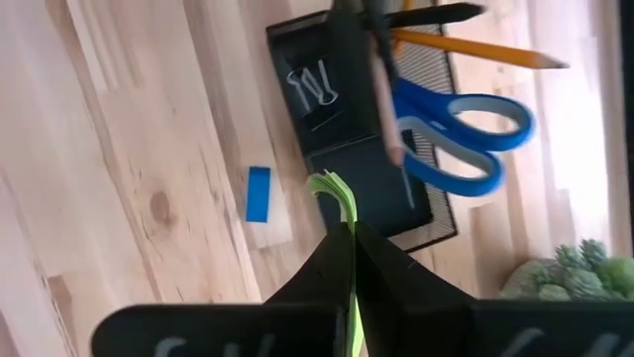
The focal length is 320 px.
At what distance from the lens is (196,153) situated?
0.281 metres

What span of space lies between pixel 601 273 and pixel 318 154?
0.252m

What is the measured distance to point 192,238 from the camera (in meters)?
0.293

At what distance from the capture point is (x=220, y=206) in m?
0.292

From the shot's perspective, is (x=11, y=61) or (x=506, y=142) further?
(x=11, y=61)

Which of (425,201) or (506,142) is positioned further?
(425,201)

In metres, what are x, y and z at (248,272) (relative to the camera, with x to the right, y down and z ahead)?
(-0.070, 0.087, 0.306)

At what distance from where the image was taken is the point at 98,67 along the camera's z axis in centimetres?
25.9

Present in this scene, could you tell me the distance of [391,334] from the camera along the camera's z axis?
63 mm

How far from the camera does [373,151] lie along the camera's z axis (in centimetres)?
30.1

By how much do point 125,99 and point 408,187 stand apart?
0.263m

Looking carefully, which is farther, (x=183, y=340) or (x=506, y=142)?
(x=506, y=142)

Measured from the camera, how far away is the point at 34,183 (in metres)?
0.265

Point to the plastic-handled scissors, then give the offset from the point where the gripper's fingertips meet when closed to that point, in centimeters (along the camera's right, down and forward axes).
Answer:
[466,139], offset (6.5, -4.0, 6.0)

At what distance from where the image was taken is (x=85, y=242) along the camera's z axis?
0.915ft

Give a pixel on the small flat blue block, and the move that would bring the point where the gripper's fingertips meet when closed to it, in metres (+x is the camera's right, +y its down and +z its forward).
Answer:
(259,193), offset (-0.067, -0.006, 0.181)

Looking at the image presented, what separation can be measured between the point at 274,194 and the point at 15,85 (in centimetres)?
22.2

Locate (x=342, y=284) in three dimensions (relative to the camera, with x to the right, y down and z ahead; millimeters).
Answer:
(4, 21, 65)

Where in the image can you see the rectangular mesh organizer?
(341, 118)
